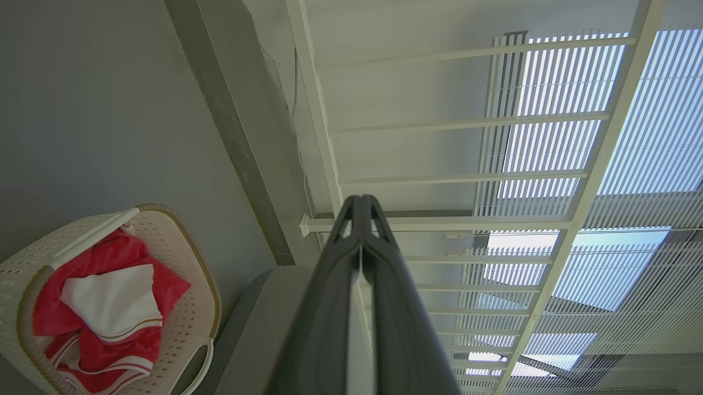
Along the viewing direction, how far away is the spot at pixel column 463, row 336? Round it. About 135 centimeters from the camera.
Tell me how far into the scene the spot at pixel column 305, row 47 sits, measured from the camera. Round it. It's roughly 69 centimeters from the lens.
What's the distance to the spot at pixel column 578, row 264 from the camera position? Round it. The depth is 114 centimeters.
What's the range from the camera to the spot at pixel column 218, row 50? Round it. I'd say 61 centimeters.
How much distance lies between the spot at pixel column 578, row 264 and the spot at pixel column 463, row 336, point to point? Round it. Best guess: 63 centimeters.
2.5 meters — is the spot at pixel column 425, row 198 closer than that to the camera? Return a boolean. true
